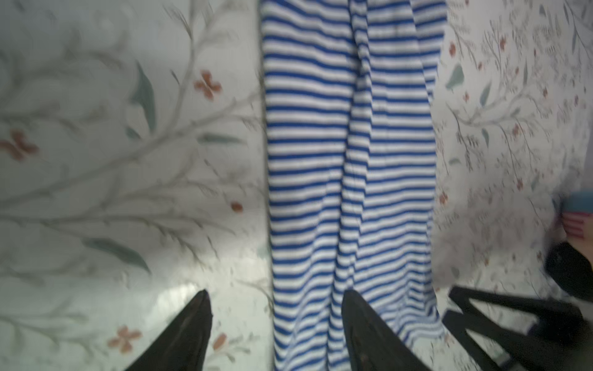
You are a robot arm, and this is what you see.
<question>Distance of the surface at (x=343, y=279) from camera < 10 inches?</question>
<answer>yes</answer>
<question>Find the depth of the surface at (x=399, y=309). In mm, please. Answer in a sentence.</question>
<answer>From the viewpoint of this photo, the surface at (x=399, y=309) is 198 millimetres away.</answer>
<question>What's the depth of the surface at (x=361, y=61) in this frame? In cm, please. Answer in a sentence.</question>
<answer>From the viewpoint of this photo, the surface at (x=361, y=61) is 14.7 centimetres away.</answer>
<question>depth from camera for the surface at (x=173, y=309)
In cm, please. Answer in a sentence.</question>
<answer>Relative to the camera, the surface at (x=173, y=309) sits at a depth of 12.1 centimetres.</answer>
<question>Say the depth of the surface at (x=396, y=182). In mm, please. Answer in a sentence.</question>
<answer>In camera coordinates, the surface at (x=396, y=182) has a depth of 175 millimetres.</answer>
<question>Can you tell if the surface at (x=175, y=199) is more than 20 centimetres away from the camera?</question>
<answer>no</answer>
